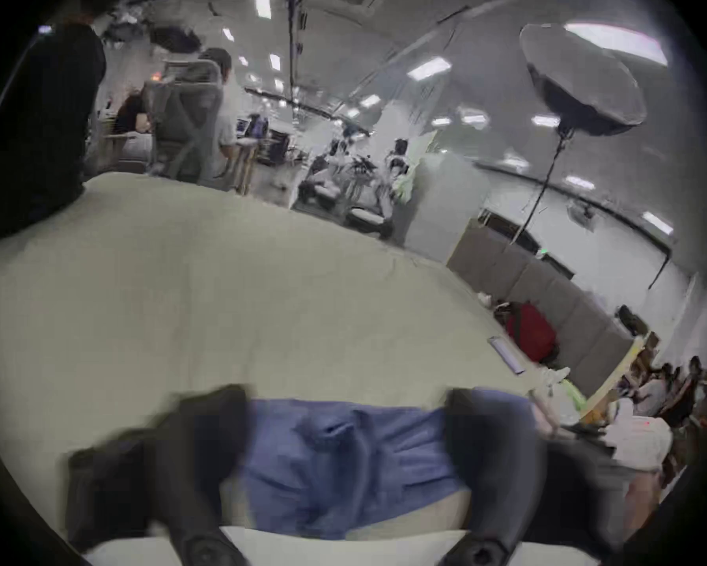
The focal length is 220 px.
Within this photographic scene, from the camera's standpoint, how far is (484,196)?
121.81 inches

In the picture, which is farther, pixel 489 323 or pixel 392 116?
pixel 392 116

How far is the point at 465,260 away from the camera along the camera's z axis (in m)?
1.240

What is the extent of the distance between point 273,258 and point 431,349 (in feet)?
1.366

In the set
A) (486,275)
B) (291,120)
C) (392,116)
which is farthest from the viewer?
(291,120)

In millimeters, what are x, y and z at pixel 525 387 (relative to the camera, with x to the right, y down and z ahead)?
(503, 298, 484)

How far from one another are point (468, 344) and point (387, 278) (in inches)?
12.65

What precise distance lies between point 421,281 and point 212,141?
1.130 meters

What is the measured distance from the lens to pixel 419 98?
440.2cm

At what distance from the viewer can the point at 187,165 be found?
805mm

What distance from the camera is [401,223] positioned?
11.702 feet

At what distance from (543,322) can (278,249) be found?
980 millimetres

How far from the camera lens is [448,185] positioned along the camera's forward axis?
9.862ft

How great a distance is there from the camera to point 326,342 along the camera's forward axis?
0.347m

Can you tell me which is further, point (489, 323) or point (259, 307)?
point (489, 323)

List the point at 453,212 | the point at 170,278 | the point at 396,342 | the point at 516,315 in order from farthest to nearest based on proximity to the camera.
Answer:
the point at 453,212 → the point at 516,315 → the point at 396,342 → the point at 170,278

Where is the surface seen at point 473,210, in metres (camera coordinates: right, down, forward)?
(1.946, -1.177, 3.214)

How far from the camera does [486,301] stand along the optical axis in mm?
967

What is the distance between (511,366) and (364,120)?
7.250m

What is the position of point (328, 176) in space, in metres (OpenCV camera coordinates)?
(-0.421, -1.820, 3.566)

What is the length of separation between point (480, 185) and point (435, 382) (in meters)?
3.670

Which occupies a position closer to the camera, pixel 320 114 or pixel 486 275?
pixel 486 275

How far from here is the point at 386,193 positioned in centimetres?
304.8
